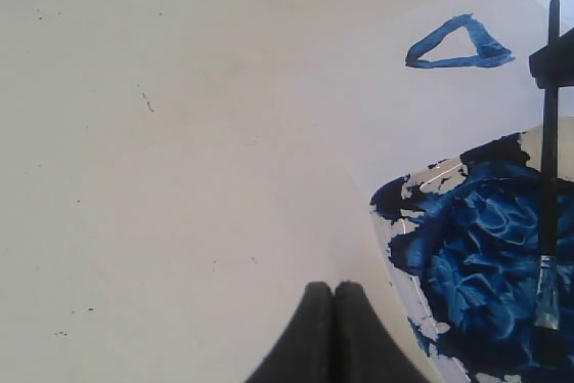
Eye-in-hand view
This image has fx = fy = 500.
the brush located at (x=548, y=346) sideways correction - right by 6 in
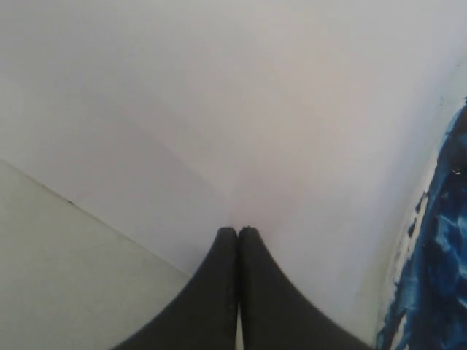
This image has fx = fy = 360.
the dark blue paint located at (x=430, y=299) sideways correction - right by 3 in
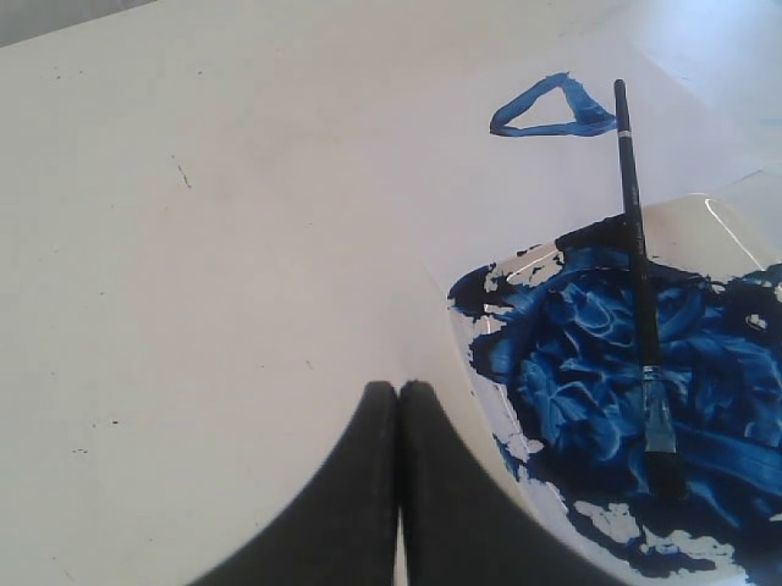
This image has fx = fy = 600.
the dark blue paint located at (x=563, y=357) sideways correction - right by 4 in
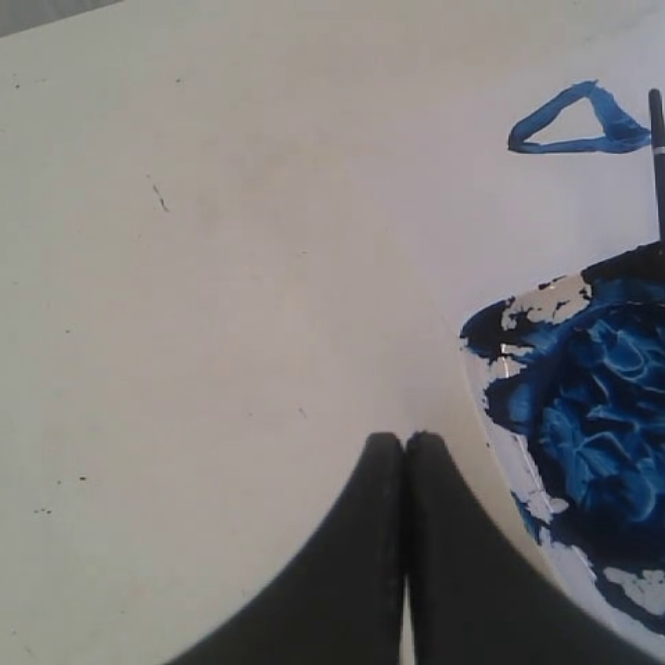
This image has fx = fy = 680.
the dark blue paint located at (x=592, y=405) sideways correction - right by 4 in
